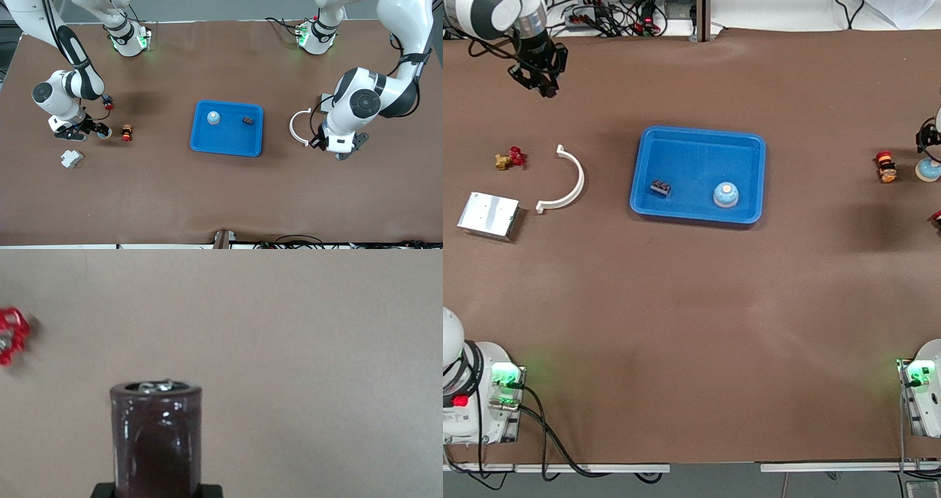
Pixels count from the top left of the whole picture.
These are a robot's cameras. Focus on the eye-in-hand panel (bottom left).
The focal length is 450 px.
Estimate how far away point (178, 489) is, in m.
0.14
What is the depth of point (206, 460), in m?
0.36
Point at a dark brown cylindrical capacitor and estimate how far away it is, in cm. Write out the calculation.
Position in the image: (156, 479)
Endpoints: (114, 482), (199, 482)
Size in the image = 199 - 114 = 85 px
Physical size ~ 2.7 cm
Distance = focal length * physical size / size in the image = 450 * 2.7 / 85 = 14.3 cm
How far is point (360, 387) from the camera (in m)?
0.35
